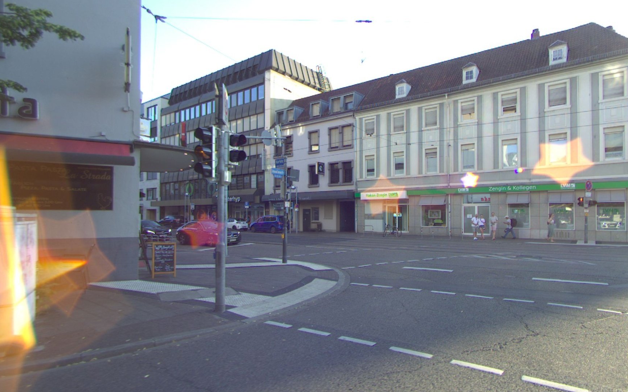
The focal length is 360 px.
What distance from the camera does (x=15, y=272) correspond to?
4549 millimetres

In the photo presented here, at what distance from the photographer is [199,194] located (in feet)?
164

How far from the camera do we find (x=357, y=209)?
3397cm

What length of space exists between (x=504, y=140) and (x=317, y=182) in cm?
1735

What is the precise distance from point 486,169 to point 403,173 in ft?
21.7

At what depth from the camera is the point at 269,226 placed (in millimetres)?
35642

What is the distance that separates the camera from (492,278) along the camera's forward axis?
8.52 m

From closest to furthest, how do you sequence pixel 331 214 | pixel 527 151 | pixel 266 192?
1. pixel 527 151
2. pixel 331 214
3. pixel 266 192

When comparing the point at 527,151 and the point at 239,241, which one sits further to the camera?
the point at 527,151

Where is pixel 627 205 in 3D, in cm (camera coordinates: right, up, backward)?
(1938, -59, -2216)

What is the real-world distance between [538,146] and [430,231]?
30.6ft

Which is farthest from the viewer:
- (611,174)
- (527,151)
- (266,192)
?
(266,192)

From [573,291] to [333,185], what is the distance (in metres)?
29.1

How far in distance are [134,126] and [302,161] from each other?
1175 inches

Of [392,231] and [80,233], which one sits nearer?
[80,233]

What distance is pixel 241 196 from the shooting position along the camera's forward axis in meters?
41.9

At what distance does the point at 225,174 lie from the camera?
19.7 feet

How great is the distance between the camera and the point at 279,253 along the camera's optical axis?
49.2ft

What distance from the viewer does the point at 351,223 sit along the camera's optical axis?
124ft

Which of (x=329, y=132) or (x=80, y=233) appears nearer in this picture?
(x=80, y=233)

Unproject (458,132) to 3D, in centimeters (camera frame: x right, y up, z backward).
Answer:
(1147, 480, -2855)

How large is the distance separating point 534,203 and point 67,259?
27.2 metres

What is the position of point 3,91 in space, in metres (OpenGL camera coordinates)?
(-6.43, 2.08, -7.44)
